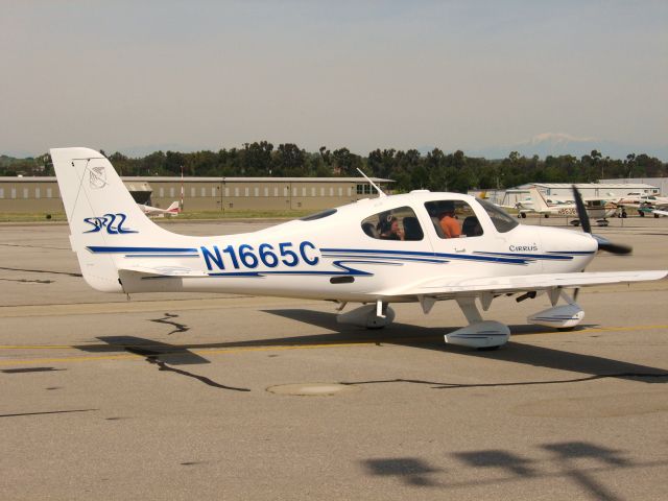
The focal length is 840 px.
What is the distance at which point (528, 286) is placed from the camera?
430 inches

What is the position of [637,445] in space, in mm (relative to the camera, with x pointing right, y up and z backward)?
(2563, -1645, -7070)

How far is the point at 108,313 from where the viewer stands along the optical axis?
52.4ft

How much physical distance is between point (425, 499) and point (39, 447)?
3334 mm

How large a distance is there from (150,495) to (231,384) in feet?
12.3

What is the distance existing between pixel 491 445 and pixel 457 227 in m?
5.62

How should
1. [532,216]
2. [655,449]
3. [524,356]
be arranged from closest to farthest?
[655,449] → [524,356] → [532,216]

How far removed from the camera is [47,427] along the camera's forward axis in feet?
25.1

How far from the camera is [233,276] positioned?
449 inches

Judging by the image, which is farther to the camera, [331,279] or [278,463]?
[331,279]

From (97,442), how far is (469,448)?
10.4 feet

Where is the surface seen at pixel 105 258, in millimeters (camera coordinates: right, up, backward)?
(-3035, -104, -11133)

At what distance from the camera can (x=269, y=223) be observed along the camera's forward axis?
64.3 meters

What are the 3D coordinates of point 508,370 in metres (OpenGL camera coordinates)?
(2.19, -1.50, -10.47)

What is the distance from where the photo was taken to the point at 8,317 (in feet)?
50.3

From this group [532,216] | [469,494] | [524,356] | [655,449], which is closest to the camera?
[469,494]

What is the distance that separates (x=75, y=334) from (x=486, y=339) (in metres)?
6.45

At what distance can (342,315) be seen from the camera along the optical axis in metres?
14.0

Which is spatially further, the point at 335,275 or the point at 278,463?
the point at 335,275

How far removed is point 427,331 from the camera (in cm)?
1365

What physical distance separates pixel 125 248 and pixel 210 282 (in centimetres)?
121

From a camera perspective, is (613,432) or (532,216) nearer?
(613,432)

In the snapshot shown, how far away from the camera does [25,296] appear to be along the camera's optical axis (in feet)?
61.4
